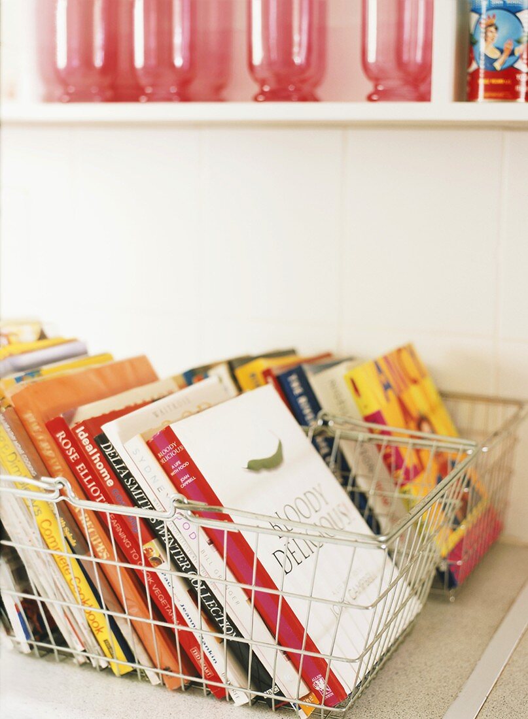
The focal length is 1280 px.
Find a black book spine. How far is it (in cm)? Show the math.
Location: (192, 576)
Endpoints: (97, 436), (269, 705)
Apparent span = sqrt((269 - 97)**2 + (705 - 436)**2) = 319 px
True span ~ 24.9 cm
Distance = focal length * true span / apparent span = 1280 * 24.9 / 319 = 99.9 cm
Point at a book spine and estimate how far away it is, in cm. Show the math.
Location: (106, 552)
Endpoints: (26, 402), (181, 687)
Apparent span = sqrt((181 - 26)**2 + (687 - 402)**2) = 324 px
True span ~ 26.0 cm
Distance = focal length * true span / apparent span = 1280 * 26.0 / 324 = 102.7 cm
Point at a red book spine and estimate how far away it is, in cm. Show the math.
Location: (128, 539)
Endpoints: (57, 418), (223, 697)
Apparent span = sqrt((223 - 57)**2 + (697 - 418)**2) = 325 px
True span ~ 25.6 cm
Distance = focal length * true span / apparent span = 1280 * 25.6 / 325 = 100.8 cm
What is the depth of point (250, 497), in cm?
100.3
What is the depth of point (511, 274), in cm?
128.0
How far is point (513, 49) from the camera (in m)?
1.116
